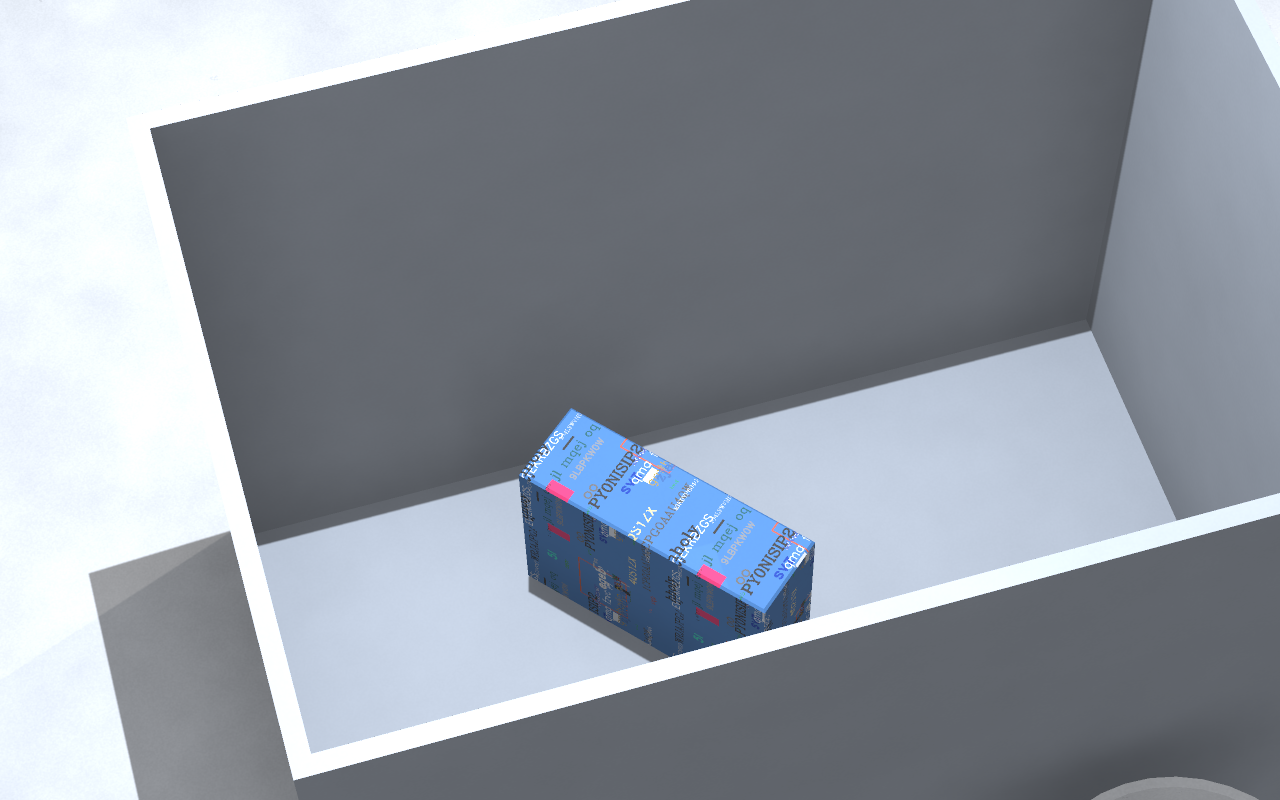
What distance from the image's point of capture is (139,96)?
106.6 centimetres

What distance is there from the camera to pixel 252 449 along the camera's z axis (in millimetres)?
924

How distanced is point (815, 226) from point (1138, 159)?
0.10m

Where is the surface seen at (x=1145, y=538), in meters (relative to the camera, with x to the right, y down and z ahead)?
(0.121, 0.033, 0.712)

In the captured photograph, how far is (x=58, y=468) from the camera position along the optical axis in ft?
3.23

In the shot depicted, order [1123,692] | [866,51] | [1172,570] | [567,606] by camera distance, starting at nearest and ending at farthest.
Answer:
[1172,570] < [1123,692] < [866,51] < [567,606]

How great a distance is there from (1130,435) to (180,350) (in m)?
0.32

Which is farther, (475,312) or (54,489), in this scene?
(54,489)

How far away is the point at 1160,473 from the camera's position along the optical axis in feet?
3.18

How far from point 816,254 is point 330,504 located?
17.9 centimetres

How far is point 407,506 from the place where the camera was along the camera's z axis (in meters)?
0.97

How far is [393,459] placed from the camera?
3.125 feet

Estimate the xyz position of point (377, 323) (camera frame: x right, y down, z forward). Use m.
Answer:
(-0.079, -0.023, 0.887)

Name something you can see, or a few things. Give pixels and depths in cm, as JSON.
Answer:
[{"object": "box", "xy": [656, 544], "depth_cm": 88.7}]

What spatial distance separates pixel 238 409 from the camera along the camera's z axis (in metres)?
0.90

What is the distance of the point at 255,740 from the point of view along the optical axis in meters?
0.93

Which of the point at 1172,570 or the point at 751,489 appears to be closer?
the point at 1172,570

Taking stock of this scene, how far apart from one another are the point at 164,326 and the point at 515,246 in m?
0.19
